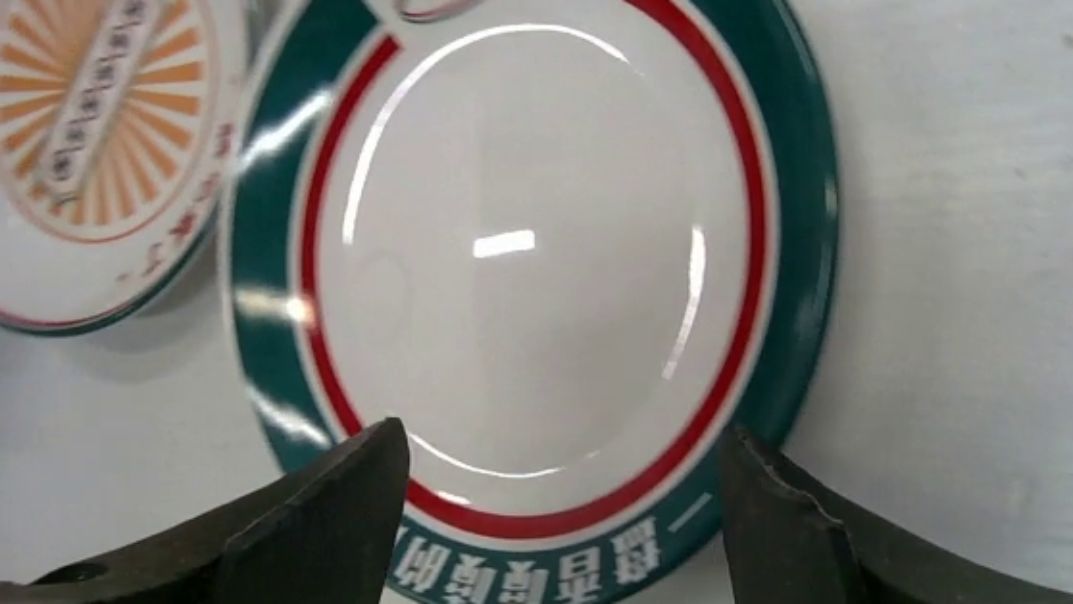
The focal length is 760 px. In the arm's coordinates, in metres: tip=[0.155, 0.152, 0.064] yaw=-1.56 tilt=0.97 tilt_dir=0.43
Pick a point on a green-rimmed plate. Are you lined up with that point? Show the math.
Green-rimmed plate: pixel (535, 272)
Spot straight below the gripper: (662, 424)
Offset right in the picture ≈ -0.038 m
Offset up in the picture ≈ 0.039 m
Picture right, in the arm's axes = (cos(yaw), sin(yaw)) = (cos(-1.56), sin(-1.56)) = (0.011, -1.000)
Picture up, in the arm's axes = (-sin(yaw), cos(yaw)) = (1.000, 0.011)
Move = offset right · picture right + offset up · picture up = -0.038 · (0.011, -1.000) + 0.039 · (1.000, 0.011) = (0.039, 0.038) m
Goal = tip + move = (0.155, 0.152) + (0.039, 0.038) = (0.194, 0.190) m
Length of the move = √(0.039² + 0.038²) = 0.054 m
Lined up (within 0.02 m)? 0.054 ≥ 0.02, so no
